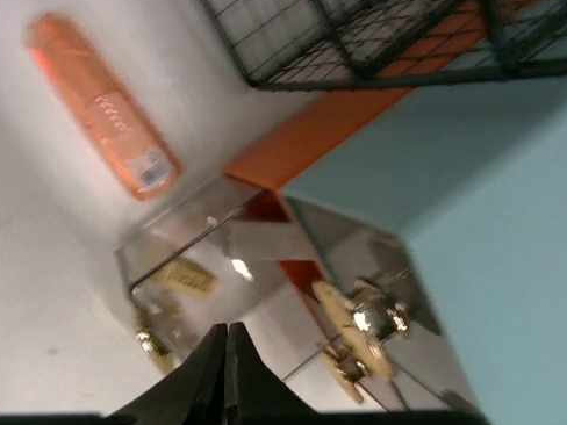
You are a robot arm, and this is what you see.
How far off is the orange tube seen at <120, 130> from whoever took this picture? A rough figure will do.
Approximately 20 cm.
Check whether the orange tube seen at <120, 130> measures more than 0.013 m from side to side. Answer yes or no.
Yes.
